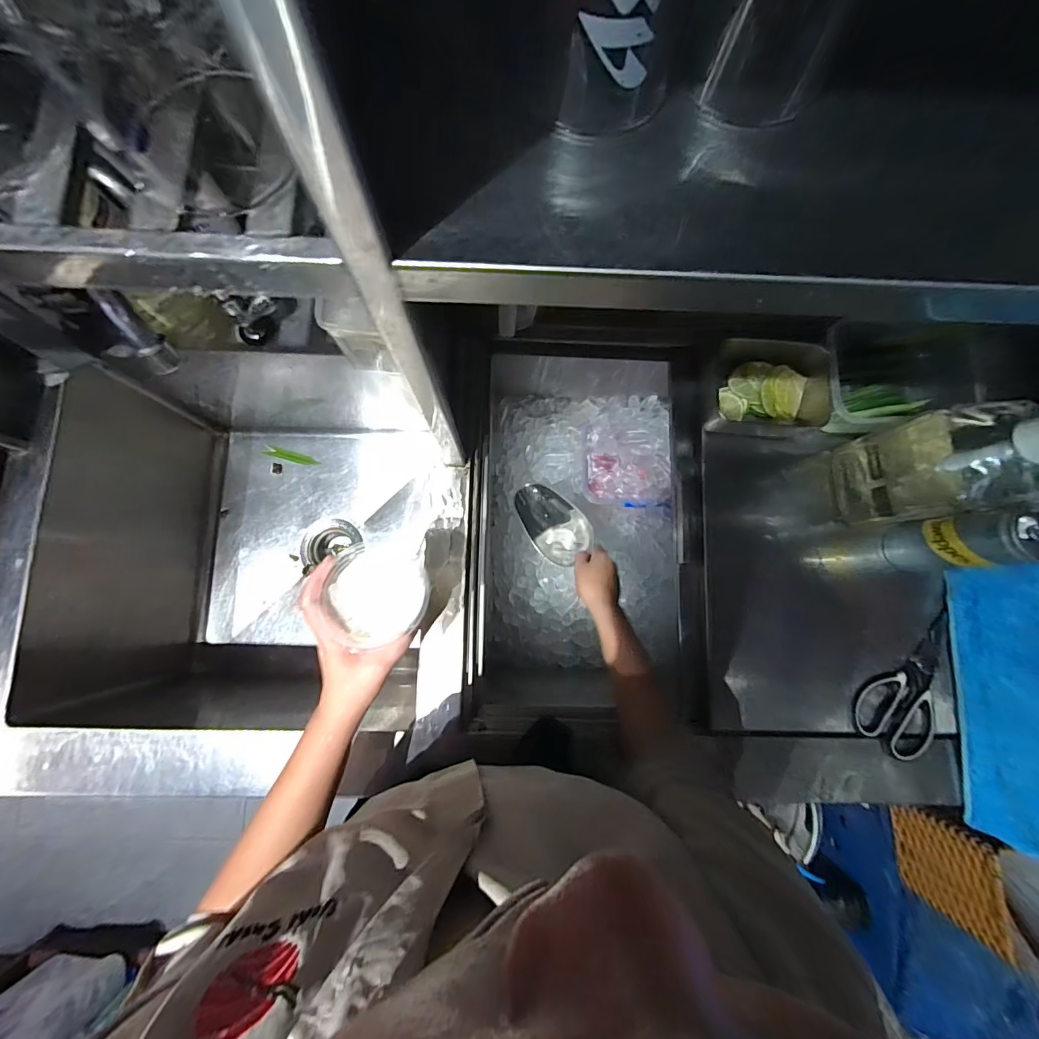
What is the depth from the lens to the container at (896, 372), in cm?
56.6
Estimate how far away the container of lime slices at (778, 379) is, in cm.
54.3
